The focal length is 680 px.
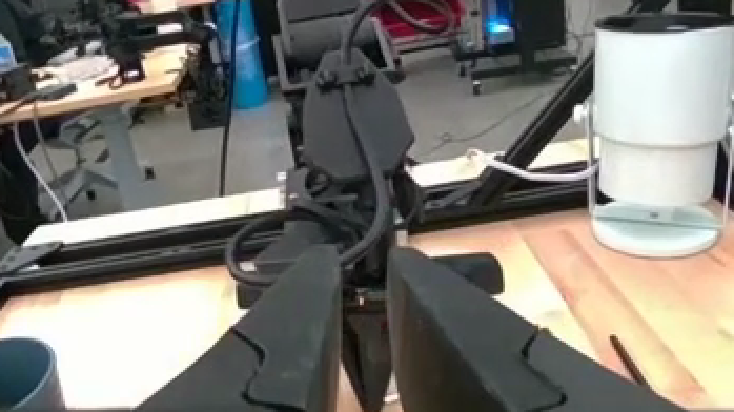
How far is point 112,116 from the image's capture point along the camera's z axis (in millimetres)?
2421

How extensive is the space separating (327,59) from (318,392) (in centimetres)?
34.3

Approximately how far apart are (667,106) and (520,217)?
7.73 inches

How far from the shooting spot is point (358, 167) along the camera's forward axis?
387mm

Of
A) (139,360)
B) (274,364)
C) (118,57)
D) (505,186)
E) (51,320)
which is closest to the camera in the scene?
(274,364)

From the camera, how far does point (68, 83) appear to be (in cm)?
196.2

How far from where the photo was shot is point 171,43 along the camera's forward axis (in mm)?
2038

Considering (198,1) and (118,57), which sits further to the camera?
(198,1)

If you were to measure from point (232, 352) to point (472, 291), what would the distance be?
0.03 m

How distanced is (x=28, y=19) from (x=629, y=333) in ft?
7.63

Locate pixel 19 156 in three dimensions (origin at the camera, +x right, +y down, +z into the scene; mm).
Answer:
(-1215, -171, 2268)

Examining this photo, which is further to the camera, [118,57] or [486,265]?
[118,57]

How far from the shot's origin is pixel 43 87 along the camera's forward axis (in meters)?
1.97

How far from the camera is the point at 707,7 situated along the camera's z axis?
0.63 meters

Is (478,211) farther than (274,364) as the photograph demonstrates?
Yes

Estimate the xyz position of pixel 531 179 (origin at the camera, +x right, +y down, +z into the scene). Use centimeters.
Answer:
(16.6, -2.8, 71.8)

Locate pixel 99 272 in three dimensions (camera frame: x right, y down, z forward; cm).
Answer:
(-27.8, 6.9, 69.0)

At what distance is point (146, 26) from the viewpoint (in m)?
2.04

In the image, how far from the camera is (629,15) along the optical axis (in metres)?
0.60

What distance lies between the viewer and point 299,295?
0.09 meters

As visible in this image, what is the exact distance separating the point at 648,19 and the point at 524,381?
0.60 meters

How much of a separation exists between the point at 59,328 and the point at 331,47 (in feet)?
1.25

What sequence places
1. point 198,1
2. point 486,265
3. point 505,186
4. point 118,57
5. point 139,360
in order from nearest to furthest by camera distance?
point 486,265
point 139,360
point 505,186
point 118,57
point 198,1
